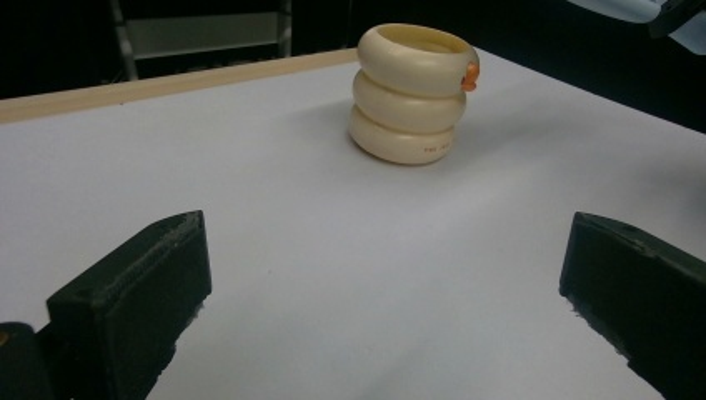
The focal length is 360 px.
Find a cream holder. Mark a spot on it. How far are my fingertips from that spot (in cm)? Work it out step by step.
Where the fingertips would meet: at (383, 224), depth ≈ 11.4 cm
Cream holder: at (418, 62), depth ≈ 27.1 cm
Forward = object depth - fingertip depth = 27.1 - 11.4 = 15.7 cm
Right of the fingertips ≈ 4.0 cm
Down from the fingertips ≈ -11.1 cm
Straight-line distance = sqrt(forward^2 + right^2 + down^2) = sqrt(15.7^2 + 4.0^2 + (-11.1)^2) = 19.6 cm
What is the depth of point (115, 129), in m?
0.312
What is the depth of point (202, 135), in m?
0.323
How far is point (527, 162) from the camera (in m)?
0.368
